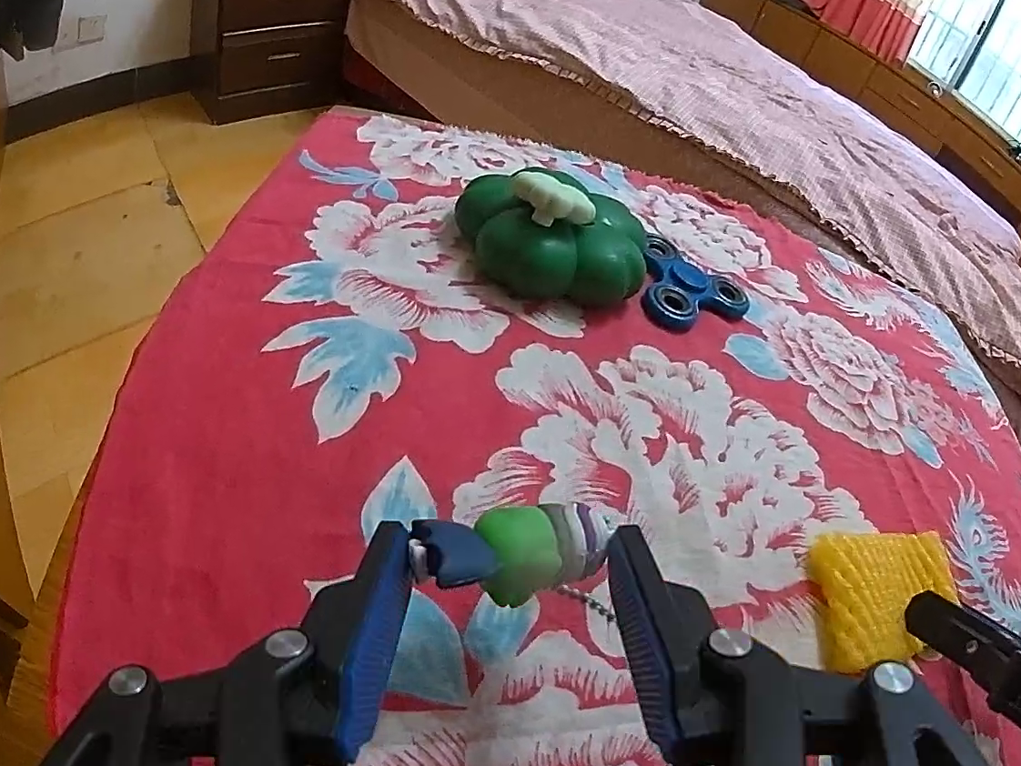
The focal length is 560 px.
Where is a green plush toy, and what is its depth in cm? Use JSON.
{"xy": [546, 237], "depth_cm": 23.3}
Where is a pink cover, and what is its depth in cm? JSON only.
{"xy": [616, 28], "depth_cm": 102.3}
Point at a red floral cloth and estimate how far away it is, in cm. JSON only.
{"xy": [333, 377], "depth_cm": 19.0}
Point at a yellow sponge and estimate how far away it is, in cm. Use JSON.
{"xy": [869, 579], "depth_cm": 17.6}
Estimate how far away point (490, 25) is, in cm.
103.3
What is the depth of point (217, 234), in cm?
101.8
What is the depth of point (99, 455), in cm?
14.3
